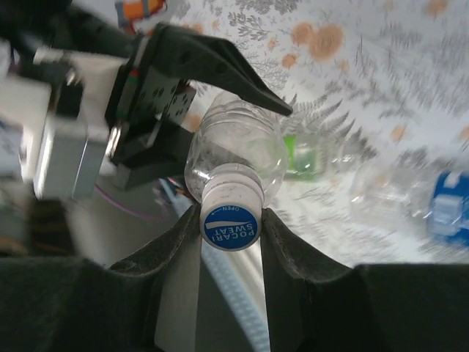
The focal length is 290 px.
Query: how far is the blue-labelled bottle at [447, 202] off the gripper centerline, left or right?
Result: right by 17.4 cm
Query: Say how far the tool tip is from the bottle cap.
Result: about 2.2 cm
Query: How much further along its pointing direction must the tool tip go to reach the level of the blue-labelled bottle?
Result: about 5.3 cm
